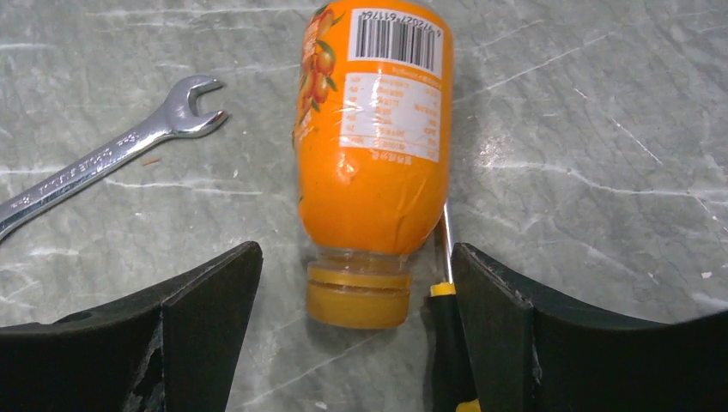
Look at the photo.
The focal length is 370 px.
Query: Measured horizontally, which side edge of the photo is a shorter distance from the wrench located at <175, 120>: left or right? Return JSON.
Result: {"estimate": "left"}
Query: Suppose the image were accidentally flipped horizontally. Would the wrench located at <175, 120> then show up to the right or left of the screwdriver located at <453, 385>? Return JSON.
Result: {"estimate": "right"}
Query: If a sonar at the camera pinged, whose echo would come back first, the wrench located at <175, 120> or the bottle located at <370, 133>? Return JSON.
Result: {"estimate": "the bottle"}
